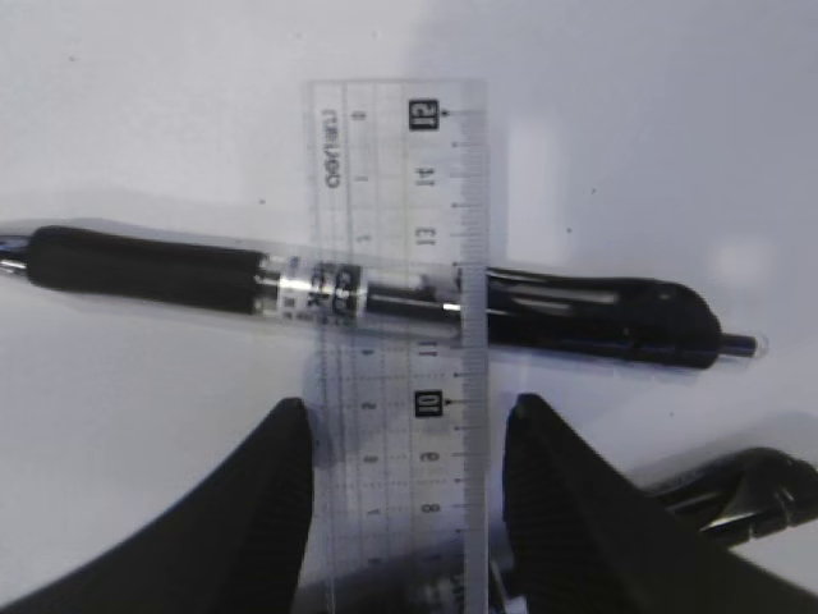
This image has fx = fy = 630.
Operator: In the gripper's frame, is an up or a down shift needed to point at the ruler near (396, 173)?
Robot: Move up.
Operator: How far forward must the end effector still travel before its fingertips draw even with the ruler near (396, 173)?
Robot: That'd be 0.3 in.
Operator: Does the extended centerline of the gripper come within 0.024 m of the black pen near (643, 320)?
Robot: No.
